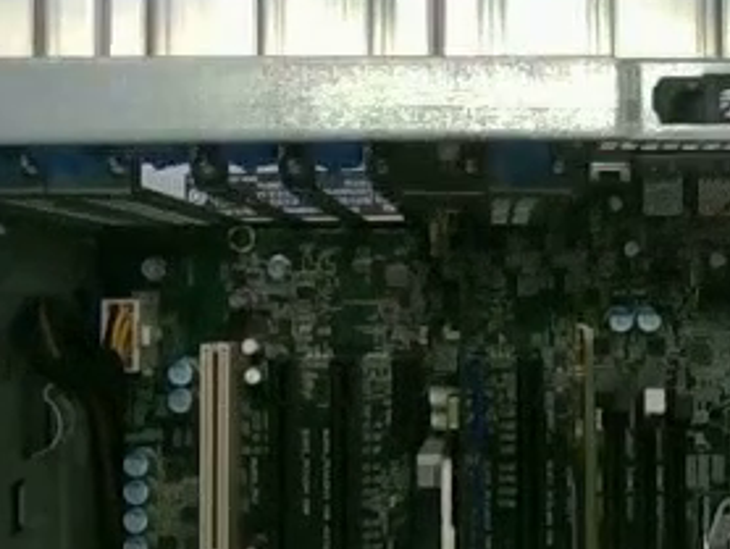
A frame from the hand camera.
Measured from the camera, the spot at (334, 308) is 355 millimeters away.
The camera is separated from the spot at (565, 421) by 343 millimeters.
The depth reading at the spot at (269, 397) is 352 millimeters.
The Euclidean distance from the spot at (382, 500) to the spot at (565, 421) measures 66 millimeters.
